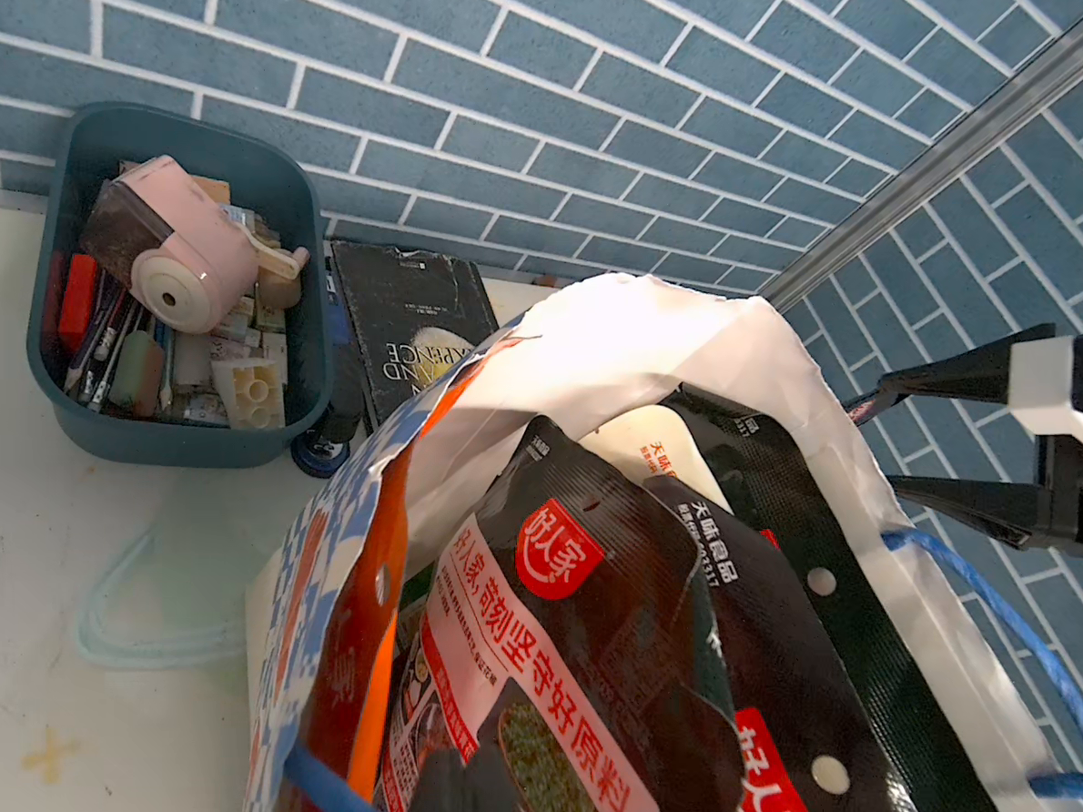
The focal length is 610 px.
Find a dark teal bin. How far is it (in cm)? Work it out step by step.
Position in the image: (115, 130)
Endpoints: (163, 464), (215, 128)
Size in the image = sqrt((215 - 163)**2 + (464 - 128)**2) = 340 px
Actual size ~ 24.0 cm
Depth = focal length * actual size / size in the image = 610 * 24.0 / 340 = 43.1 cm
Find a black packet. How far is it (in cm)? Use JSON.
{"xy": [752, 452], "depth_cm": 24.9}
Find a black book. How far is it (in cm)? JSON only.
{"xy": [412, 293], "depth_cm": 52.6}
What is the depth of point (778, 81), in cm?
55.0
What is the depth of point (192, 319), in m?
0.38
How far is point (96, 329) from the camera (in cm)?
37.4
